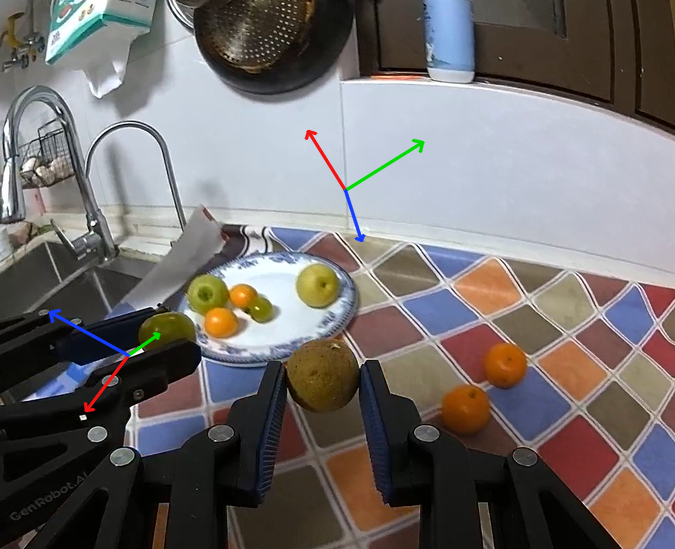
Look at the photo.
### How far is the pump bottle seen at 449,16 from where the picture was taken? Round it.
Estimated at 28 centimetres.

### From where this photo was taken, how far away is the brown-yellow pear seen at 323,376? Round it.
Roughly 11 centimetres.

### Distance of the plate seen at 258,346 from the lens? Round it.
It's 33 centimetres away.

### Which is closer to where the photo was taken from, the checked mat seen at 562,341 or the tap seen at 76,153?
It looks like the checked mat is nearer.

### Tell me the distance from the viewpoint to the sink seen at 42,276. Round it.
It's roughly 55 centimetres from the lens.

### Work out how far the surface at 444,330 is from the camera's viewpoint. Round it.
I'd estimate 35 centimetres.

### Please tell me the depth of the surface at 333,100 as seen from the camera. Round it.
Estimated at 38 centimetres.

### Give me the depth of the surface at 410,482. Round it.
Close to 7 centimetres.

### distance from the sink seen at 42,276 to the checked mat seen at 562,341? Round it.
Just about 98 centimetres.

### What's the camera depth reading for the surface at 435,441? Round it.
Estimated at 7 centimetres.

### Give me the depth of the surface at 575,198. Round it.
The surface at 575,198 sits about 34 centimetres away.

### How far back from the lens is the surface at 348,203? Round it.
Its depth is about 46 centimetres.

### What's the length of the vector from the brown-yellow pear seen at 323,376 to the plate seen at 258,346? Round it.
The distance is about 24 centimetres.

